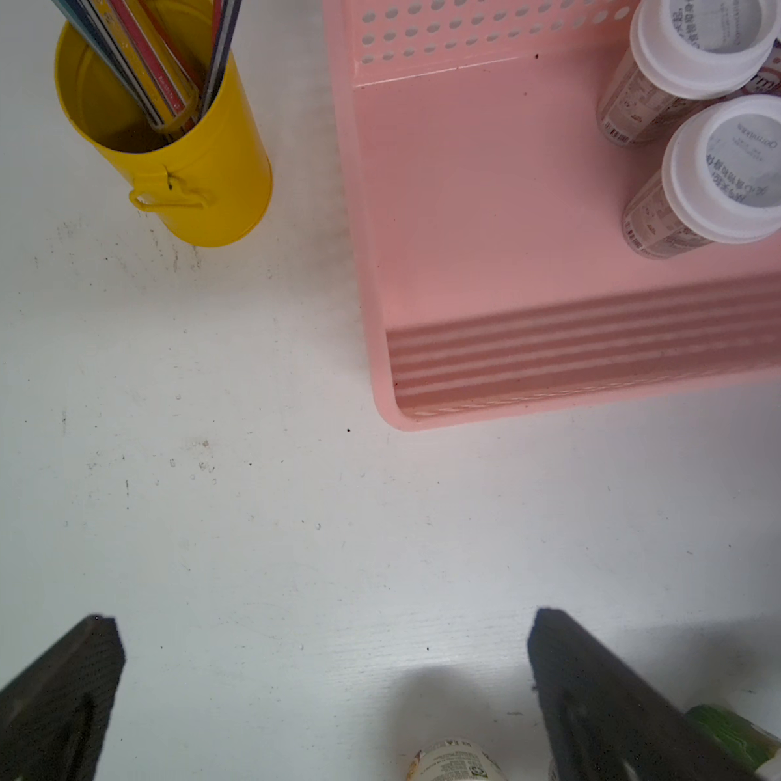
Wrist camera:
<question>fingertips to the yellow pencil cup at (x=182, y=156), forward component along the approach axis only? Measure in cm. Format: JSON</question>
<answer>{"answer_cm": 18.3}</answer>
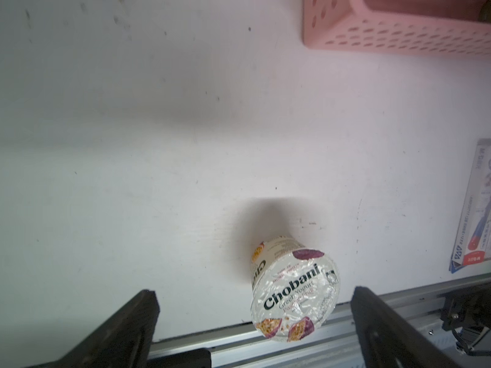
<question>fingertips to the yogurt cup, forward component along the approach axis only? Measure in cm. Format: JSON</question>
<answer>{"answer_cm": 6.9}</answer>
